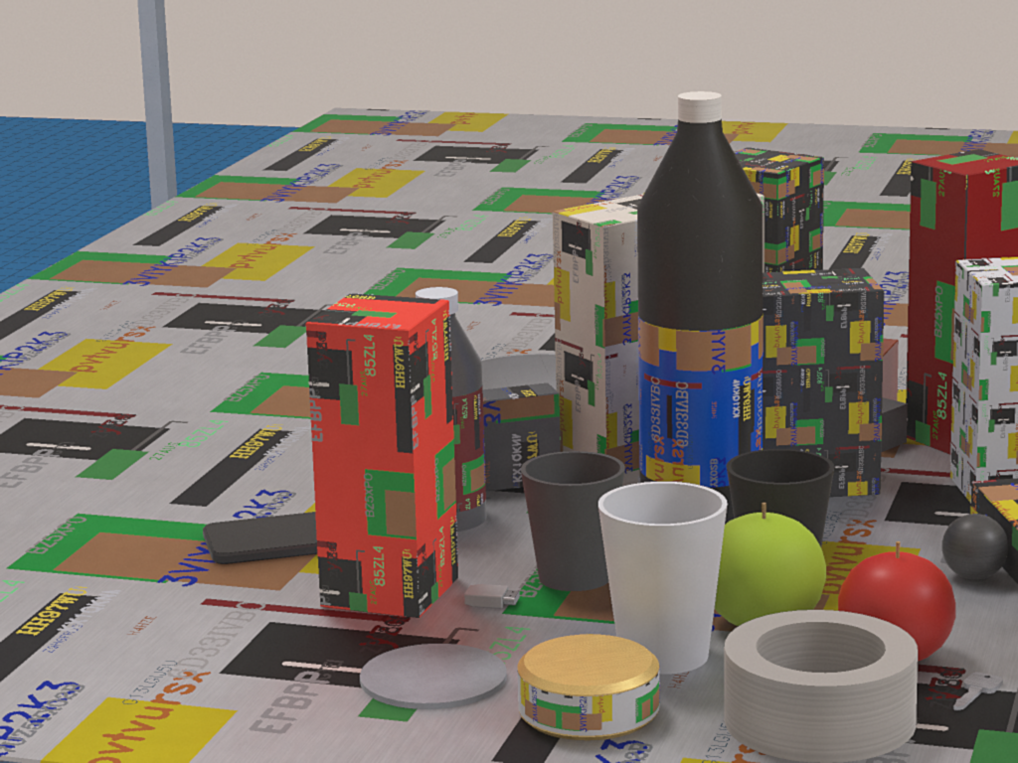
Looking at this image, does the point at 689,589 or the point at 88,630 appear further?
the point at 88,630

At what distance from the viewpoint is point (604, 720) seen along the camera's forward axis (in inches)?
58.98

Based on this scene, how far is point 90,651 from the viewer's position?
1.65m

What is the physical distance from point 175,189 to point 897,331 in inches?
111.85

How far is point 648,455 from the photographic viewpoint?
181.9 centimetres

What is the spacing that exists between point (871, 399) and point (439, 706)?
0.48 meters

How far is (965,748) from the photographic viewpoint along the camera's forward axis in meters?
1.48

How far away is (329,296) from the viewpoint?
2.47 metres

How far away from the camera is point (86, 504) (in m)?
1.92

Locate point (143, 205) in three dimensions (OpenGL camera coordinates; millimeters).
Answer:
(-844, 407, -5909)

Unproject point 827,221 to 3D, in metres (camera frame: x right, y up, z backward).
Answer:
(0.337, 0.170, -2.706)

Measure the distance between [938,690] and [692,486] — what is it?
20.0 cm

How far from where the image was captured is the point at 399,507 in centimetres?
167.1

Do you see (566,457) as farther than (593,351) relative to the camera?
No

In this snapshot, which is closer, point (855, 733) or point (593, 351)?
point (855, 733)

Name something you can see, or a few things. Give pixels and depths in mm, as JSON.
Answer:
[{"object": "cup", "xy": [664, 567], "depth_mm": 1564}, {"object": "plug", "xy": [490, 596], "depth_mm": 1701}]

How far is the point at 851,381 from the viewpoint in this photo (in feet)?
6.12

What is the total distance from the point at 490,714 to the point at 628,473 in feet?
1.36
